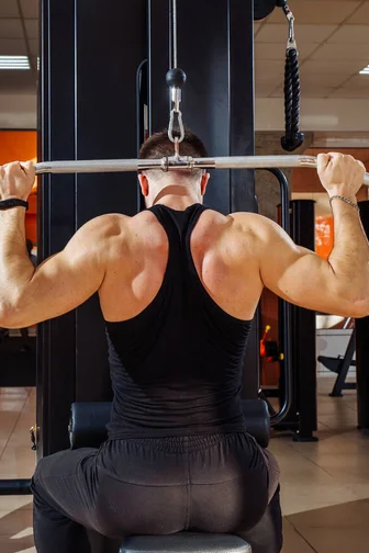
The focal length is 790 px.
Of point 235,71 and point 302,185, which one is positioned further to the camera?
point 302,185

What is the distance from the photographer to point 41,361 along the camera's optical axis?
8.38 feet

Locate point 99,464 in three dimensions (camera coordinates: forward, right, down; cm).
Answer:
(170, -18, 41)

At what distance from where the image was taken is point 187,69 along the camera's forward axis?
7.79 ft

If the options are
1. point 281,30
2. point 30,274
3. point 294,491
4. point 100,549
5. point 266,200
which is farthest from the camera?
point 266,200

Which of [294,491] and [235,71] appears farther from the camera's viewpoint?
[294,491]

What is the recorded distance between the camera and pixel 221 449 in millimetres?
1684

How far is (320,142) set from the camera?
9.80 meters

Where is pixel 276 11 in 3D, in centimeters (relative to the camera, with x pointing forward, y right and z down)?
(680, 79, -228)

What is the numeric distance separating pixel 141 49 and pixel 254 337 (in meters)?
0.94

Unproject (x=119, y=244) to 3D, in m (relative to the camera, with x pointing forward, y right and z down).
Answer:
(1.72, -0.14, -0.07)

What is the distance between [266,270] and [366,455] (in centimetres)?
374

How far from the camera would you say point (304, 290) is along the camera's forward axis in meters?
1.73

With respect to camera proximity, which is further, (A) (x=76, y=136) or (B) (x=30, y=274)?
(A) (x=76, y=136)

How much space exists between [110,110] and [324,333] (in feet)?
26.3

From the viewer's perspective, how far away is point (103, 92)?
2349 mm

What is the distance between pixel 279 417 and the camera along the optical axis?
242 centimetres

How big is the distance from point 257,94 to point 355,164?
25.3ft

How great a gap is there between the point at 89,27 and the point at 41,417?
1.21 metres

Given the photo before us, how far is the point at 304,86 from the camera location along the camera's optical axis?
899 cm

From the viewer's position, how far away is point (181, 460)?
1651 mm

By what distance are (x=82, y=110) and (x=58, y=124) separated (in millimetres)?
85

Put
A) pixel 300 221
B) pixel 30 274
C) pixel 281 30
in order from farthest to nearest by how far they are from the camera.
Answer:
1. pixel 281 30
2. pixel 300 221
3. pixel 30 274
